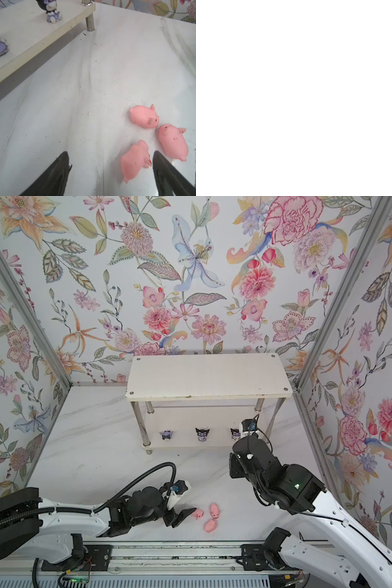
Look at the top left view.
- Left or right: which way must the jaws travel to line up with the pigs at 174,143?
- The answer is right.
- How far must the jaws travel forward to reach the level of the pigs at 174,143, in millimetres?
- 43 millimetres ahead.
